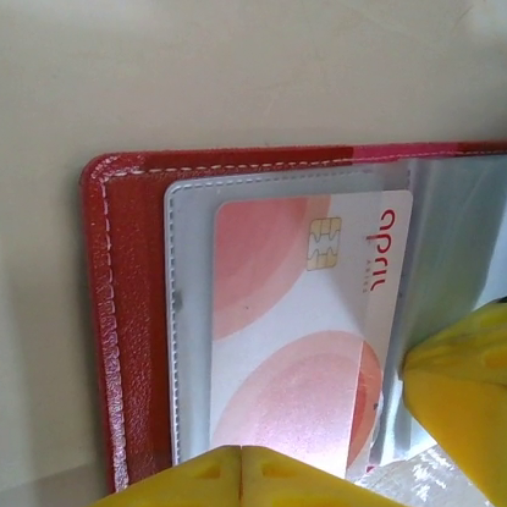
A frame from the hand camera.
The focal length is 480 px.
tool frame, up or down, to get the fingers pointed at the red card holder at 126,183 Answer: up
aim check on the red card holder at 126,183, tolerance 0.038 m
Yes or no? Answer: no
